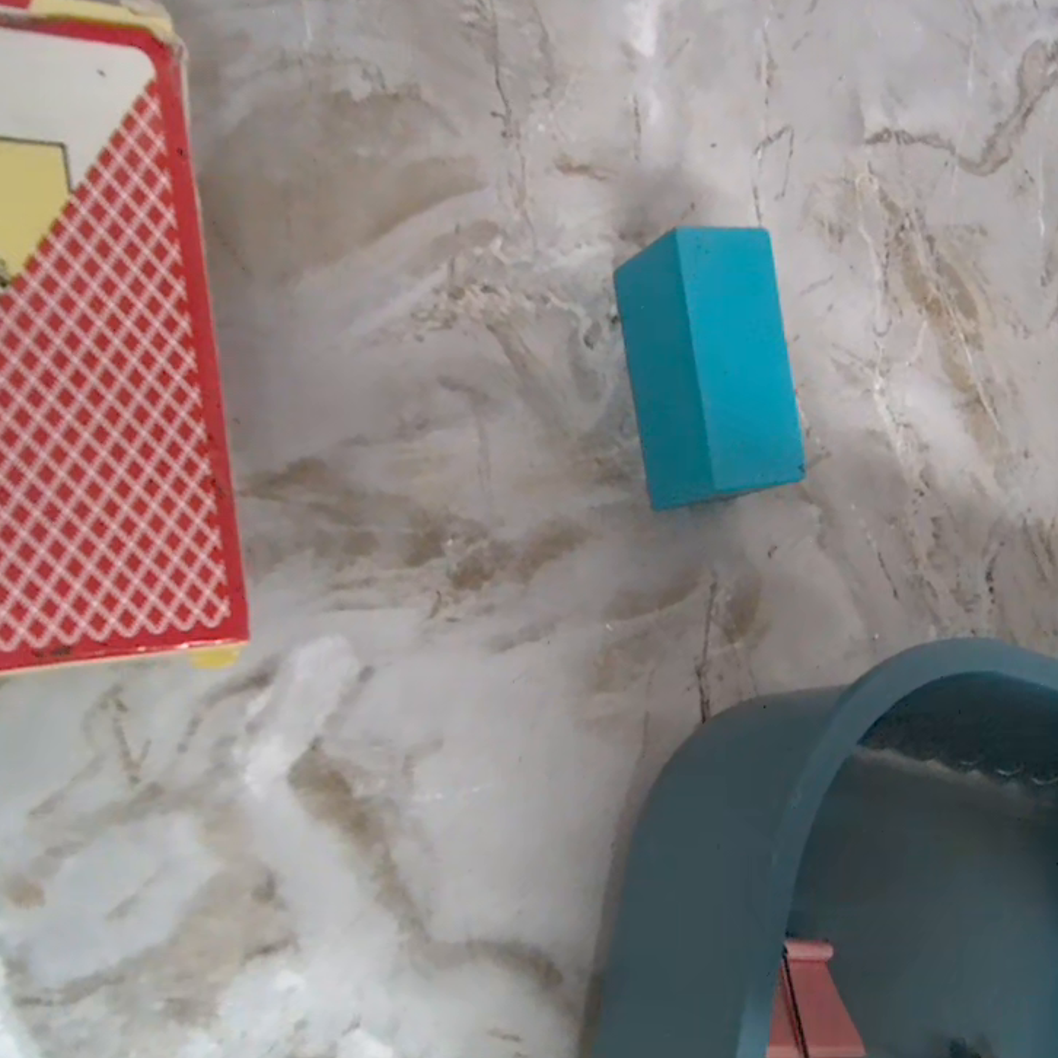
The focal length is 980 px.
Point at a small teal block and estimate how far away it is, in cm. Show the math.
Location: (701, 315)
Edges: (630, 375), (786, 349)
Apparent size = √((786 − 630)² + (375 − 349)²) = 158 px
Physical size ≈ 3.3 cm
Distance from the camera = focal length × physical size / apparent size = 980 × 3.3 / 158 = 20.5 cm
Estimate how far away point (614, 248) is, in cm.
21.7
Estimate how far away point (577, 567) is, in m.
0.210
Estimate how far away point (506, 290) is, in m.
0.204
